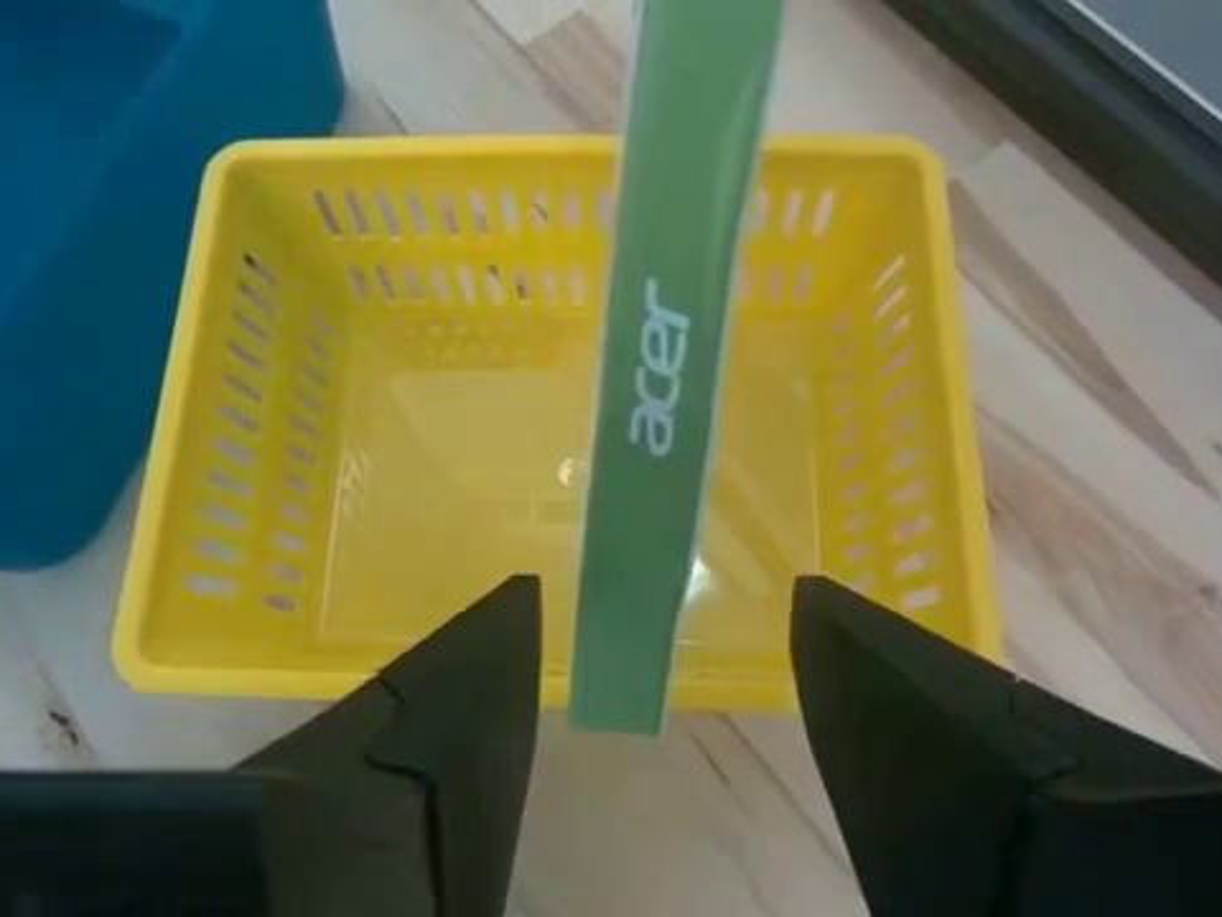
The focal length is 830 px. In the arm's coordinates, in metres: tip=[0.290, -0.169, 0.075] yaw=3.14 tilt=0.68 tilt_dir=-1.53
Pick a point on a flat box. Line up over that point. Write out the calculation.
Flat box: at (681, 332)
Where the gripper would land: (670, 606)
Error right in the image ≈ 0.001 m
Error up in the image ≈ 0.027 m
Image right, in the arm's axes = (cos(yaw), sin(yaw)) = (cos(3.14), sin(3.14)) = (-1.000, 0.002)
Image up, in the arm's axes = (-sin(yaw), cos(yaw)) = (-0.002, -1.000)
Move = error right × image right + error up × image up = 0.001 × (-1.000, 0.002) + 0.027 × (-0.002, -1.000) = (-0.001, -0.027) m
New position = tip + move = (0.290, -0.169) + (-0.001, -0.027) = (0.289, -0.196) m
Distance to move = √((-0.001)² + (-0.027)²) = 0.027 m
Already lined up (within 0.02 m)? 0.027 ≥ 0.02, so no
